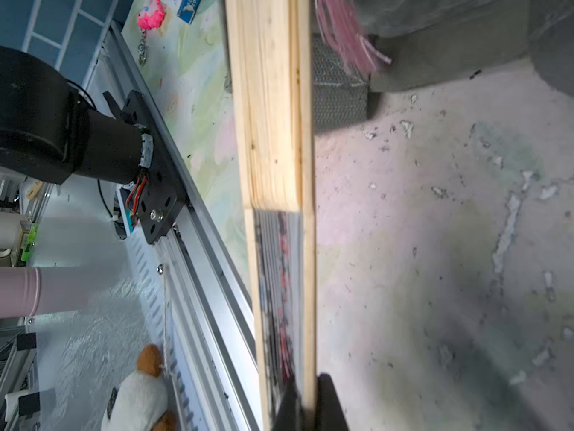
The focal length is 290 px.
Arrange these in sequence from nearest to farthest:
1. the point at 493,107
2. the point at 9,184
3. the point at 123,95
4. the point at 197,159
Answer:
the point at 493,107 → the point at 197,159 → the point at 123,95 → the point at 9,184

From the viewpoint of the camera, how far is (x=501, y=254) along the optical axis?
118mm

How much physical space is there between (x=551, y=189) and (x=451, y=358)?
0.079m

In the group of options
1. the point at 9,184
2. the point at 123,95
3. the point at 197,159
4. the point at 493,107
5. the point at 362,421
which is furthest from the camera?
the point at 9,184

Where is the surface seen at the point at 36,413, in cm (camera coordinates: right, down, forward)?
(-41.3, 30.4, 49.3)

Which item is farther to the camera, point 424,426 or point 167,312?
point 167,312

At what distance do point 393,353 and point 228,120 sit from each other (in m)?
0.211

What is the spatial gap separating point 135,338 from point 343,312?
10.27 inches

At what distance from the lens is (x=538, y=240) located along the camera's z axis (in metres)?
0.111

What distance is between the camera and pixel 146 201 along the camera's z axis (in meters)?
0.320

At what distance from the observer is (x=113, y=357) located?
34.7 centimetres

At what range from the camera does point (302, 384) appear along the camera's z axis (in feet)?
0.242

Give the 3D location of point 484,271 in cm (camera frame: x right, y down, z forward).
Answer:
(8.7, 2.3, 12.1)

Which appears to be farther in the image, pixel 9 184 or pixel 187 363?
pixel 9 184

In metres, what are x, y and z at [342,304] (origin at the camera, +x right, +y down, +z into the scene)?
(0.033, 0.048, 0.164)

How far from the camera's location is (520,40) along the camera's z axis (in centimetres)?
12.2

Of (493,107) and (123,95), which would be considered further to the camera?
(123,95)

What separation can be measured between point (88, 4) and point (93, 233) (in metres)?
0.331

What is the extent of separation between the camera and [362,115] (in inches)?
6.36

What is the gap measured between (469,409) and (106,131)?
0.346m

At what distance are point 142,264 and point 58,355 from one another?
0.958 ft

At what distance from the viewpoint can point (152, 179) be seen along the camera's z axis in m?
0.315

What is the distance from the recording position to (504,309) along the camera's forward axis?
11.5cm
